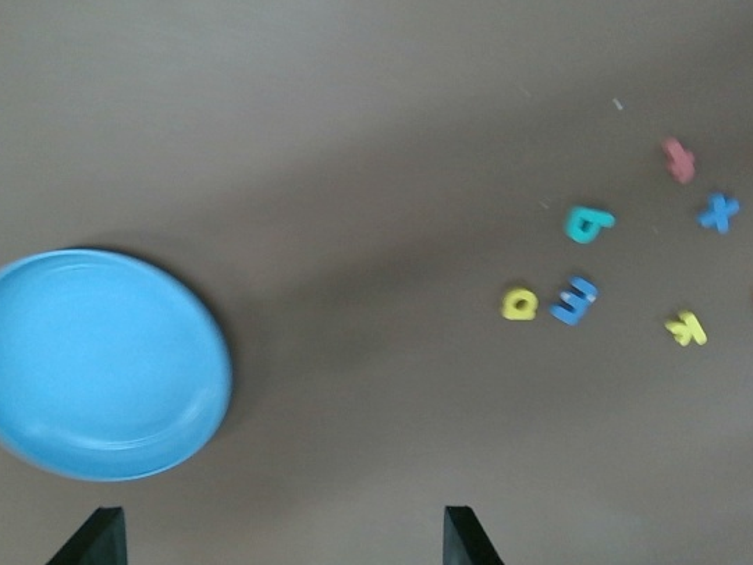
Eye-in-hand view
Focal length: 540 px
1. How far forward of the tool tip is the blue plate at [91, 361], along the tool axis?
The blue plate at [91, 361] is 26.2 cm ahead.
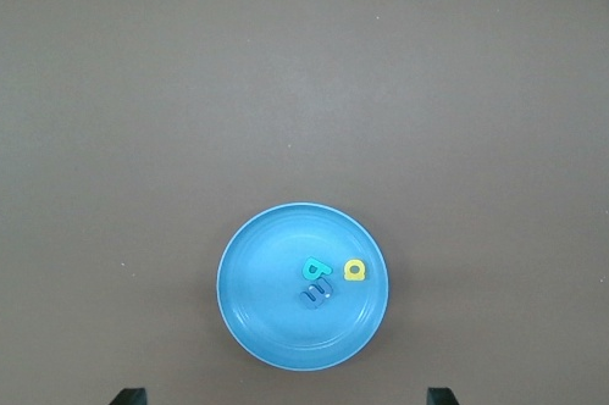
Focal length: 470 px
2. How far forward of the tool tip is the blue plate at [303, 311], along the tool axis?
The blue plate at [303, 311] is 39.6 cm ahead.
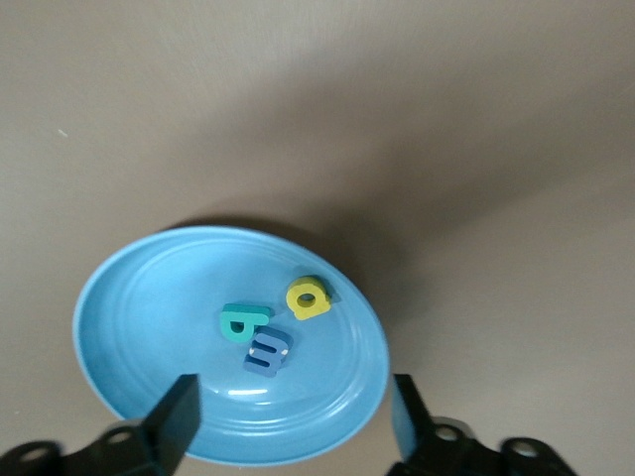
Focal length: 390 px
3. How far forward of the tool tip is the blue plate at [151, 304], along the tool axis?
The blue plate at [151, 304] is 8.4 cm ahead.
